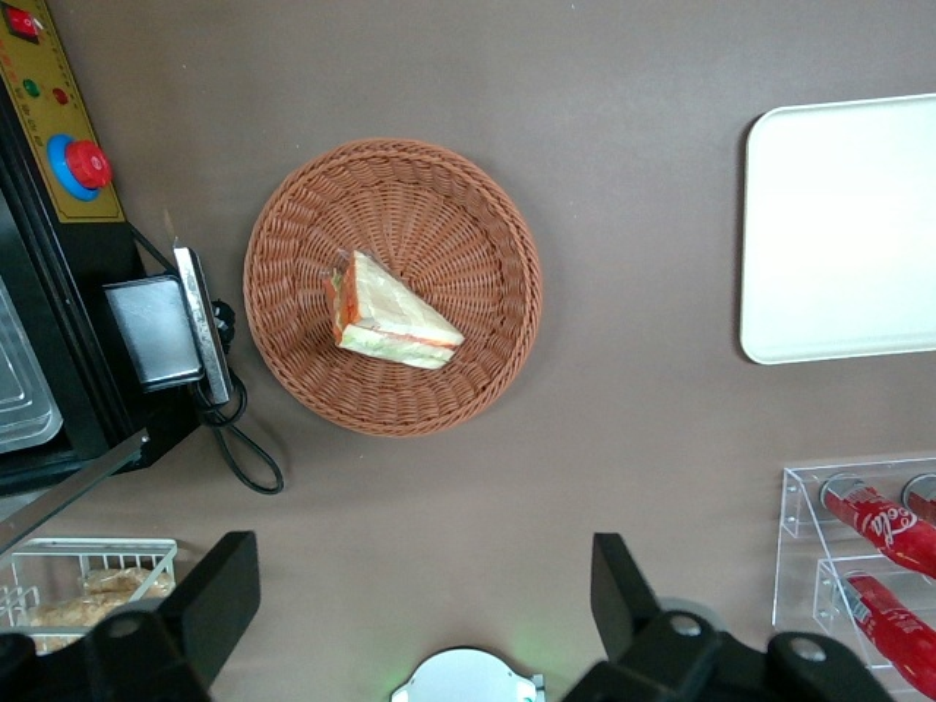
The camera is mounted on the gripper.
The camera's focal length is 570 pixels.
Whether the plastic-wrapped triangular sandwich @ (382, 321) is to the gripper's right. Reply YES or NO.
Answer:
NO
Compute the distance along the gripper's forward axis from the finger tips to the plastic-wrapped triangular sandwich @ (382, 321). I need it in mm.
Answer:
about 345 mm
